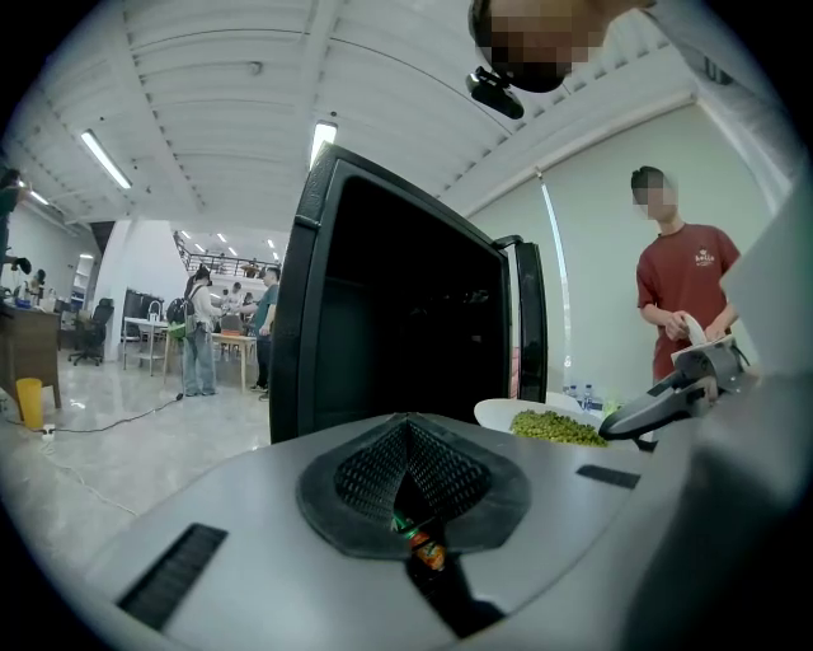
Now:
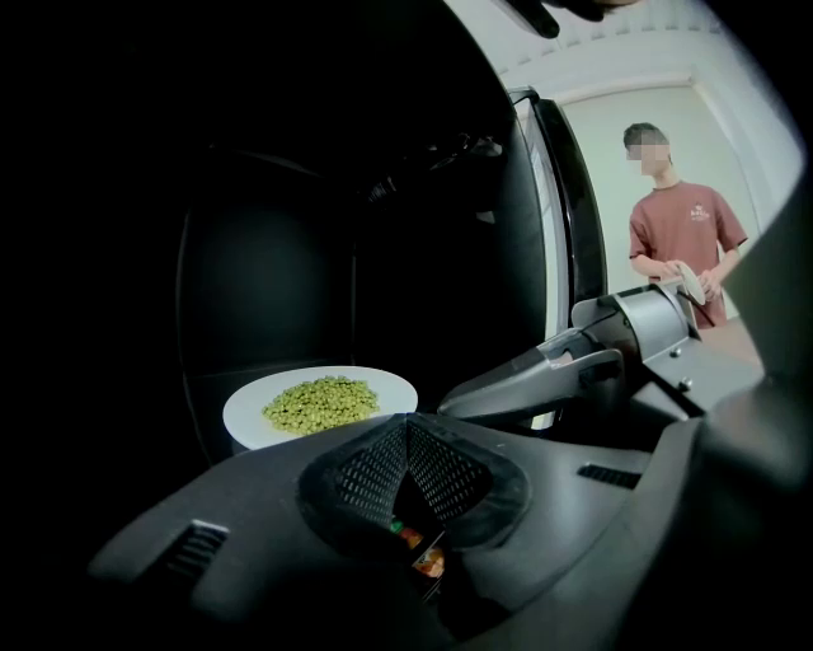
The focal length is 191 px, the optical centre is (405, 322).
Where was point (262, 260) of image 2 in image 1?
[345, 345]
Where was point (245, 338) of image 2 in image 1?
[334, 390]
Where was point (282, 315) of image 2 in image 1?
[356, 377]
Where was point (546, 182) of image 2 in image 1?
[512, 313]
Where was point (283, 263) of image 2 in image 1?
[357, 346]
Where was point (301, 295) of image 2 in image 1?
[367, 365]
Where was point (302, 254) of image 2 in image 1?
[368, 340]
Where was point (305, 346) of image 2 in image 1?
[367, 395]
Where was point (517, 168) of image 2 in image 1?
[494, 304]
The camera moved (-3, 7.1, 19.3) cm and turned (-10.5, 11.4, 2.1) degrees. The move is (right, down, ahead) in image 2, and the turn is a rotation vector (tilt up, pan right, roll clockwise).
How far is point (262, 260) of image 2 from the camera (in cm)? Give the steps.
Same point in image 1: (345, 345)
Lens distortion: too large to triangulate
Estimated depth ≈ 22.9 cm
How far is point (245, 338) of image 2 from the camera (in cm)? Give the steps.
Same point in image 1: (334, 390)
Lens distortion: too large to triangulate
Estimated depth ≈ 21.7 cm
